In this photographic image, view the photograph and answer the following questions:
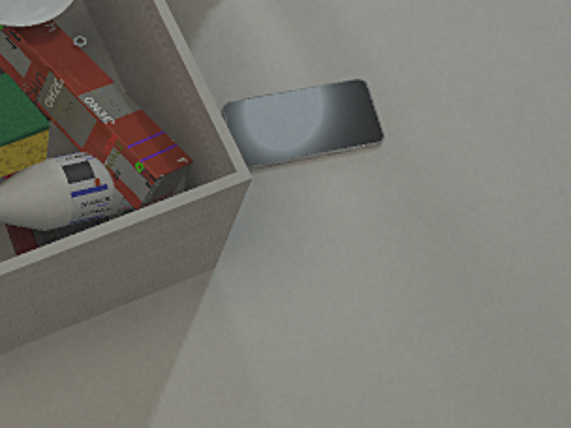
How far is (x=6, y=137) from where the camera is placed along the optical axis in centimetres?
79.2

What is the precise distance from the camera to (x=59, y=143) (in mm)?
998

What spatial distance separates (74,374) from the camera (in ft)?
3.068

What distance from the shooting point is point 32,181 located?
0.822 m

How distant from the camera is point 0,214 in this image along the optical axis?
817mm

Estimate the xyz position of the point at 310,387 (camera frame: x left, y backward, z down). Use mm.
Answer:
(-20, -969, 147)

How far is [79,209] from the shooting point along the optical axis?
2.753 ft

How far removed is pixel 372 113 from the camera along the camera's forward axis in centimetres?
105.9

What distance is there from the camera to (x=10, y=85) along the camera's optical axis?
830 millimetres

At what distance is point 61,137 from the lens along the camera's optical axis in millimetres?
1000
